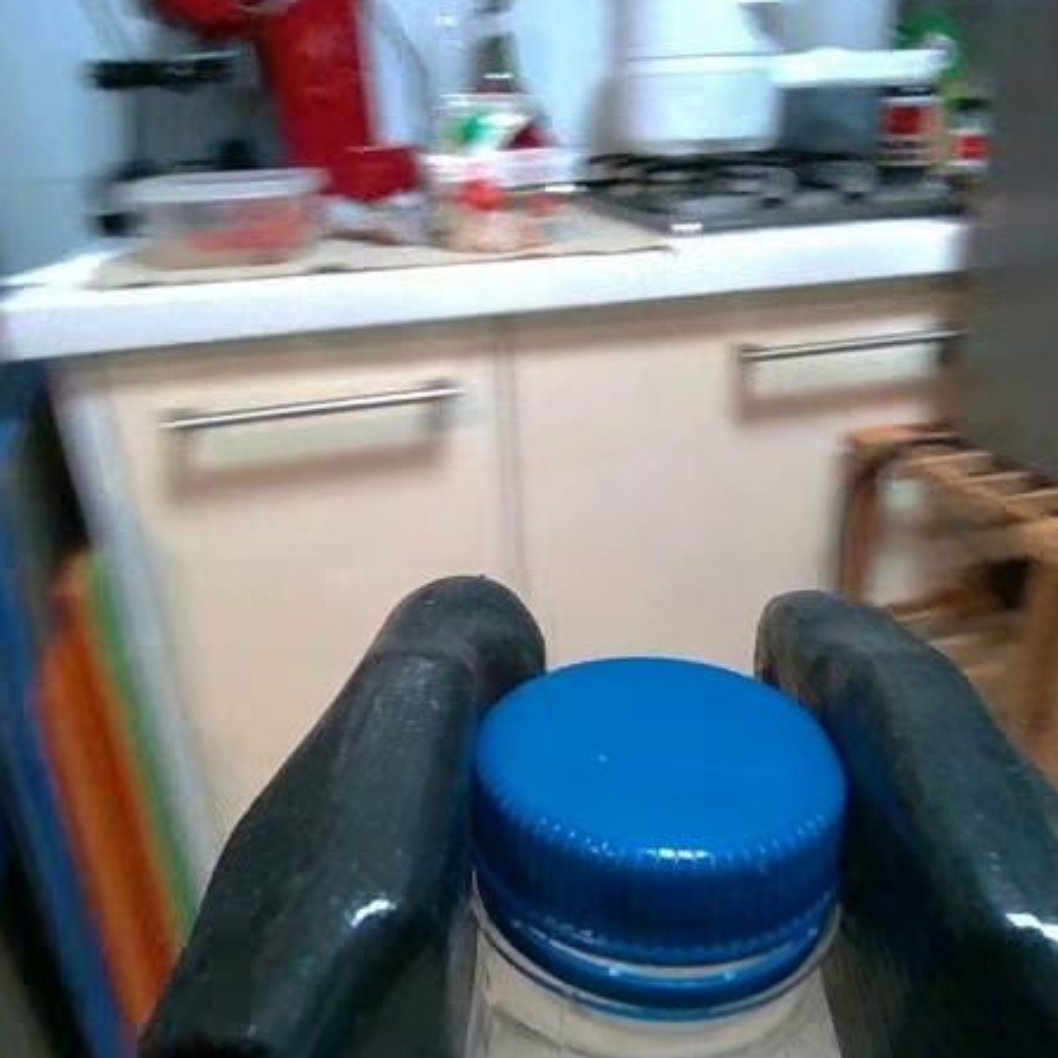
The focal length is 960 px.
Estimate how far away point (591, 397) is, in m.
0.751
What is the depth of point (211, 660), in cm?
74.3
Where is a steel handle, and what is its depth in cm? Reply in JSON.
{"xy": [435, 390], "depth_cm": 69.5}
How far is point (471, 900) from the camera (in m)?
0.069
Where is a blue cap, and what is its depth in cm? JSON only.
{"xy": [660, 801], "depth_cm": 6.7}
